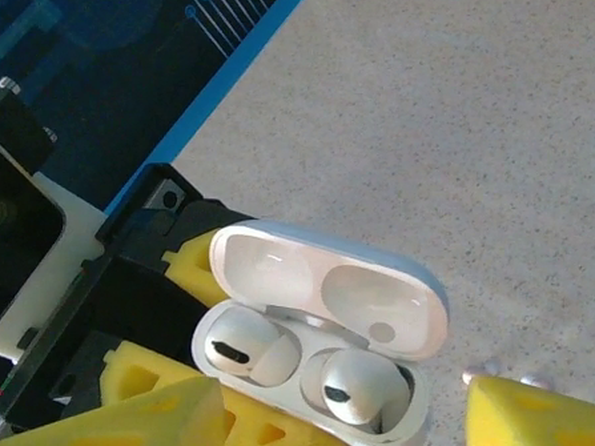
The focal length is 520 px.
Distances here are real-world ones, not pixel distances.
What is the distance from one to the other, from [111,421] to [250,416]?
52mm

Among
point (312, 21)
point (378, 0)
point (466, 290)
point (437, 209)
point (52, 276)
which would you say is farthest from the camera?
point (312, 21)

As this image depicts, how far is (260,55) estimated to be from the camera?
2.617 ft

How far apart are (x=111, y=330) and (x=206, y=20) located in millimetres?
742

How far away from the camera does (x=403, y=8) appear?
0.689 metres

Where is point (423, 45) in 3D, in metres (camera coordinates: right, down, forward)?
(0.157, -0.220, 0.632)

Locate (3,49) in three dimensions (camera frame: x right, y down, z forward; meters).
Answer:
(-0.355, -0.210, 0.647)

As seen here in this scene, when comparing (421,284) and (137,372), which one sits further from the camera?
(137,372)

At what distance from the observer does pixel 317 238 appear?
0.119 meters

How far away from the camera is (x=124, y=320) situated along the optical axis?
0.162 metres

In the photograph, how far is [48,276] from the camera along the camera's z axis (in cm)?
16.3

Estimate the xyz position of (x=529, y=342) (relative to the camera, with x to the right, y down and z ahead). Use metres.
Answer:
(0.184, 0.095, 0.403)

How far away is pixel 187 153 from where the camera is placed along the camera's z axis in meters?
0.756

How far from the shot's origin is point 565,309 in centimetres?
40.1

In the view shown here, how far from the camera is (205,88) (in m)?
0.838

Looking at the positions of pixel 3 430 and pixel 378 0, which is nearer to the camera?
pixel 3 430

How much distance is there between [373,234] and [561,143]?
201mm

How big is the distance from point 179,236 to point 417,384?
81 mm

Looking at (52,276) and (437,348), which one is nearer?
(437,348)

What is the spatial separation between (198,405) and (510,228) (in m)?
0.431

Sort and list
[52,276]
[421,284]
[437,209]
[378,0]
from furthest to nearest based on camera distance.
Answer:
[378,0]
[437,209]
[52,276]
[421,284]

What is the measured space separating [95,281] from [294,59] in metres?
0.647

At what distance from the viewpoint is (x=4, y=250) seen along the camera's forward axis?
0.439ft
